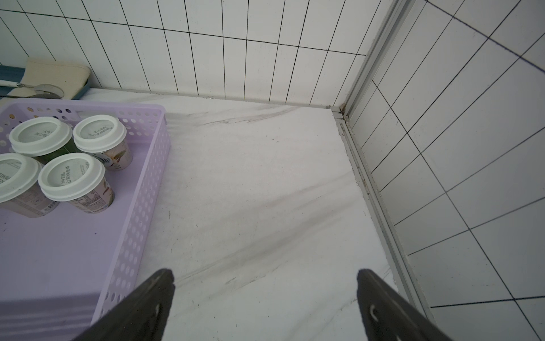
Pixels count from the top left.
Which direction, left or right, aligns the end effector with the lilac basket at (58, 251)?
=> left
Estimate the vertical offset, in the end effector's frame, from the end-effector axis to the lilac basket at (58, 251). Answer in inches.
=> down 5.3
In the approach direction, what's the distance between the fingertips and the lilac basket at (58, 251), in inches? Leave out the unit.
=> 5.3
